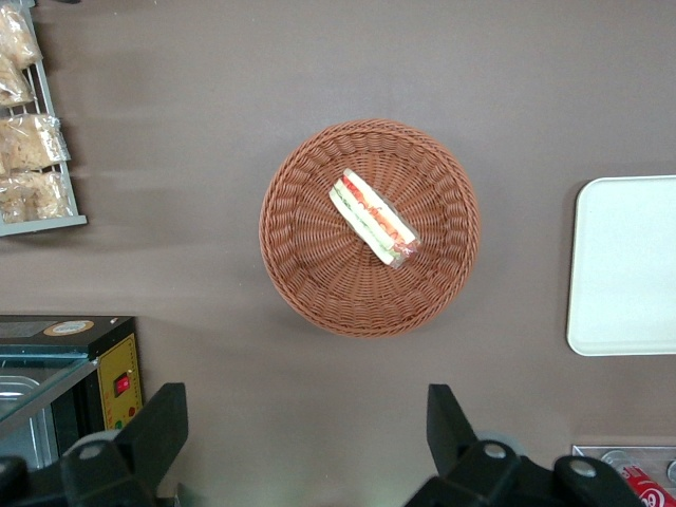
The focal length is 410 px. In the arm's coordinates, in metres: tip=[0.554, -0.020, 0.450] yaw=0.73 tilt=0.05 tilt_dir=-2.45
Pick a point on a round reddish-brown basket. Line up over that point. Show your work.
Round reddish-brown basket: at (305, 275)
Where the gripper would land: (345, 245)
Offset right in the image ≈ -0.059 m
Offset up in the image ≈ -0.043 m
Image right, in the arm's axes = (cos(yaw), sin(yaw)) = (cos(0.73), sin(0.73)) = (0.745, 0.667)
Image up, in the arm's axes = (-sin(yaw), cos(yaw)) = (-0.667, 0.745)
Move = offset right × image right + offset up × image up = -0.059 × (0.745, 0.667) + (-0.043) × (-0.667, 0.745) = (-0.015, -0.071) m
Target = tip + move = (0.554, -0.020) + (-0.015, -0.071) = (0.539, -0.091) m
Distance to move = √((-0.015)² + (-0.071)²) = 0.073 m
Lined up before moving (within 0.02 m)? 0.073 ≥ 0.02, so no
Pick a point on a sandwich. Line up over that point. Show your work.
Sandwich: at (374, 217)
Where the gripper would land: (345, 245)
Offset right in the image ≈ 0.039 m
Offset up in the image ≈ 0.046 m
Image right, in the arm's axes = (cos(yaw), sin(yaw)) = (cos(0.73), sin(0.73)) = (0.745, 0.667)
Image up, in the arm's axes = (-sin(yaw), cos(yaw)) = (-0.667, 0.745)
Move = offset right × image right + offset up × image up = 0.039 × (0.745, 0.667) + 0.046 × (-0.667, 0.745) = (-0.002, 0.060) m
Target = tip + move = (0.554, -0.020) + (-0.002, 0.060) = (0.552, 0.040) m
Distance to move = √((-0.002)² + 0.060²) = 0.060 m
Lined up before moving (within 0.02 m)? 0.060 ≥ 0.02, so no
